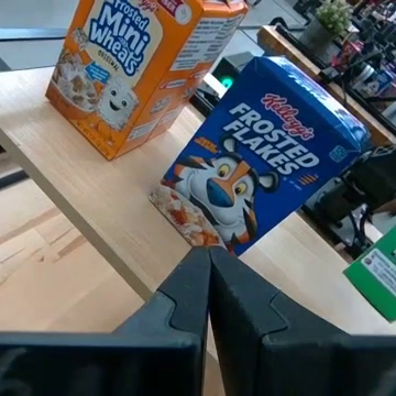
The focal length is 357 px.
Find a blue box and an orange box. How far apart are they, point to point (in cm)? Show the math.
Blue box: pixel (264, 154), depth: about 19.8 cm
Orange box: pixel (137, 66), depth: about 21.8 cm
Gap across the image: about 9.2 cm
Depth gap = 21.8 - 19.8 = 2.0 cm
Distance = sqrt(gap across the image^2 + depth gap^2) = sqrt(9.2^2 + 2.0^2) = 9.4 cm
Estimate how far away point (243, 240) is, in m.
0.224
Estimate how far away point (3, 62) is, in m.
1.788
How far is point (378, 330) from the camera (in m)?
0.311
